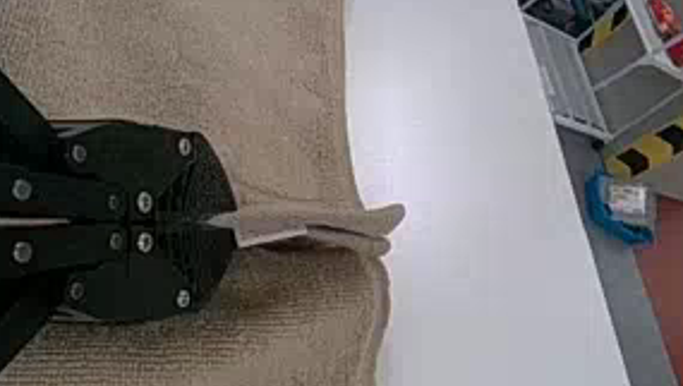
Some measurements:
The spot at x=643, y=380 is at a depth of 163.1 cm.
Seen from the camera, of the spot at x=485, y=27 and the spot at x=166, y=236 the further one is the spot at x=485, y=27.
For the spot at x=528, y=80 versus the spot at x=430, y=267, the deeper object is the spot at x=528, y=80.
